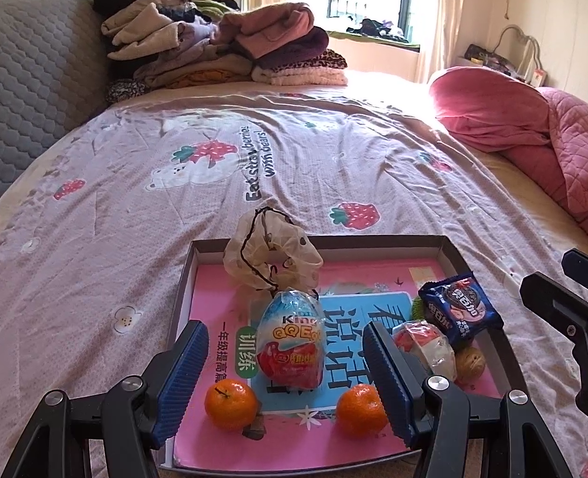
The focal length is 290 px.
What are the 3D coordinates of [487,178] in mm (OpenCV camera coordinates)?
(386, -123, 478)

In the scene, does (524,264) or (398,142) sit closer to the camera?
(524,264)

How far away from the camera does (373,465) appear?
0.533 ft

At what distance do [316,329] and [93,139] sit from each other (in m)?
0.676

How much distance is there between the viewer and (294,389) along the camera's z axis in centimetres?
20.8

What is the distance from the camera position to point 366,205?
41.5 centimetres

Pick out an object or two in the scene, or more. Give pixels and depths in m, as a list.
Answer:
- tray (450, 256): 0.315 m
- bed sheet (113, 229): 0.335 m

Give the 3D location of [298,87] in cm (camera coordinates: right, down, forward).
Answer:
(1.9, -55.1, 95.5)

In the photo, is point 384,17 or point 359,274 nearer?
point 359,274

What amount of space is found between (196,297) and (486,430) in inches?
10.47

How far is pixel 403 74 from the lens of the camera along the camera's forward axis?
245.2 cm

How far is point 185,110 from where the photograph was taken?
66.9 centimetres

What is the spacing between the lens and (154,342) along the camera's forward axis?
23.0cm

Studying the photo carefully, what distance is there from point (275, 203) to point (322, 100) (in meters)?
0.532

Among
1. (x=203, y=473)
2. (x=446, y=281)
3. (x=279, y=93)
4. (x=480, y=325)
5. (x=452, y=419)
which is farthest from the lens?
(x=279, y=93)

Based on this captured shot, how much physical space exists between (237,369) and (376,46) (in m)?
2.944

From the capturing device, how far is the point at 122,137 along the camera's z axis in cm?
54.5

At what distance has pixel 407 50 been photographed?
7.419ft
